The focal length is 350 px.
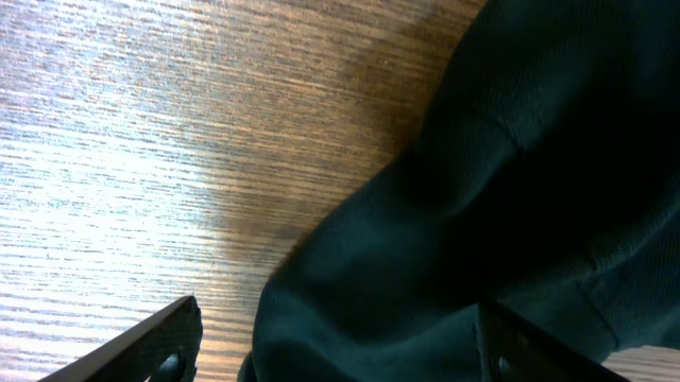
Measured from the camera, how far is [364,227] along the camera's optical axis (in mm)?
101

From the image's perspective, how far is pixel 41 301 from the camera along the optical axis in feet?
0.37

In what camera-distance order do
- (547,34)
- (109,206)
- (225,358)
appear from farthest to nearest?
1. (225,358)
2. (109,206)
3. (547,34)

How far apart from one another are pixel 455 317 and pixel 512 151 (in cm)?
5.5

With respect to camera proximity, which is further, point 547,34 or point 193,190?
point 193,190

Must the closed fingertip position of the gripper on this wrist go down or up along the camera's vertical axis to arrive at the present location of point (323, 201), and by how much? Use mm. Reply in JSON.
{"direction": "up", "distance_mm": 31}

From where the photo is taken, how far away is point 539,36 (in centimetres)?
7.7

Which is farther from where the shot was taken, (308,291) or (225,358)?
(225,358)

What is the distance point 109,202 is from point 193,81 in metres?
0.04

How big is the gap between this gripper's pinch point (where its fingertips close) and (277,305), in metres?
0.02

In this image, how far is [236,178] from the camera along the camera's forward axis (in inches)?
3.97

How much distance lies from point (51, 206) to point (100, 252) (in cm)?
1.9

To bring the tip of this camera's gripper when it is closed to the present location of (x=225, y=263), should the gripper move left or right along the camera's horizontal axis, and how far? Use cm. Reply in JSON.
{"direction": "left", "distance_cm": 3.7}

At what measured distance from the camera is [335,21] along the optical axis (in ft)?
0.28

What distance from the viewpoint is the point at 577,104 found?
0.08 m

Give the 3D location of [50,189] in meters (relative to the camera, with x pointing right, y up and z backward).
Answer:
(-0.082, 0.001, -0.096)

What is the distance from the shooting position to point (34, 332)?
118mm

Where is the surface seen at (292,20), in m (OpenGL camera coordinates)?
(-0.012, 0.042, -0.084)

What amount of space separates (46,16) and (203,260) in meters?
0.07

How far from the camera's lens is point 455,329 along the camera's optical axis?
0.373 feet

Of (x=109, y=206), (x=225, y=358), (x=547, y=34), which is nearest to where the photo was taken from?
(x=547, y=34)

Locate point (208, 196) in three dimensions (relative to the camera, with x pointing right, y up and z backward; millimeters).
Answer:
(-39, -2, -102)

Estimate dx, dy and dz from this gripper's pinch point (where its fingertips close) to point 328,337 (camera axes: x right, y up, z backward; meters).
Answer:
(-0.003, -0.014, -0.017)

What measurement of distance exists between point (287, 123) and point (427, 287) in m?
0.06

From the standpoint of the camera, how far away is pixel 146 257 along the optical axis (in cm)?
10.9

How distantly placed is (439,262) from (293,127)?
0.193 ft

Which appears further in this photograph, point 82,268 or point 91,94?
point 82,268
